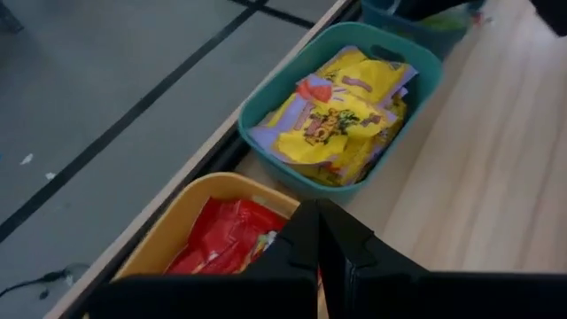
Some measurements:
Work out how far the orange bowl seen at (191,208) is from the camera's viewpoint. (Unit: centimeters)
That's 18.6 centimeters.
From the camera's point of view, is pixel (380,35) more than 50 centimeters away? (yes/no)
No.
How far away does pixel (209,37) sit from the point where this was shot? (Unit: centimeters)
163.9 centimeters.
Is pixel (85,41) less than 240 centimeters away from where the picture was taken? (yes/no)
Yes.
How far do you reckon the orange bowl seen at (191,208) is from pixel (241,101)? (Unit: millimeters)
Around 1252 millimeters, point to point.
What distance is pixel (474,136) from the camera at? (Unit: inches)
It's 10.0 inches away.
